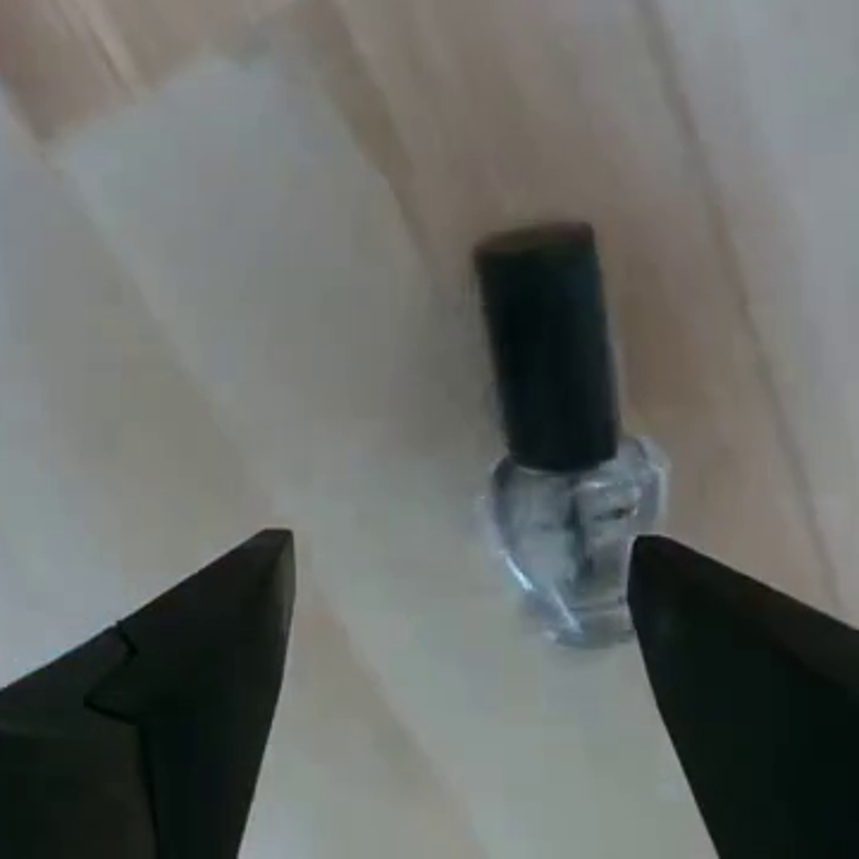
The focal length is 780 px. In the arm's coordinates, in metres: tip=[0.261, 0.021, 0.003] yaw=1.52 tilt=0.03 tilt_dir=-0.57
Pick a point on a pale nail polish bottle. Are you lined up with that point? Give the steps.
Pale nail polish bottle: pixel (576, 485)
Where the gripper would land: (459, 518)
Error right in the image ≈ 0.016 m
Error up in the image ≈ 0.010 m
Image right, in the arm's axes = (cos(yaw), sin(yaw)) = (cos(1.52), sin(1.52)) = (0.051, 0.999)
Image up, in the arm's axes = (-sin(yaw), cos(yaw)) = (-0.999, 0.051)
Move = error right * image right + error up * image up = 0.016 * (0.051, 0.999) + 0.010 * (-0.999, 0.051) = (-0.009, 0.016) m
Goal = tip + move = (0.261, 0.021) + (-0.009, 0.016) = (0.252, 0.037) m
Distance to move = sqrt((-0.009)^2 + 0.016^2) = 0.018 m
Lined up (within 0.02 m)? 0.018 < 0.02, so yes
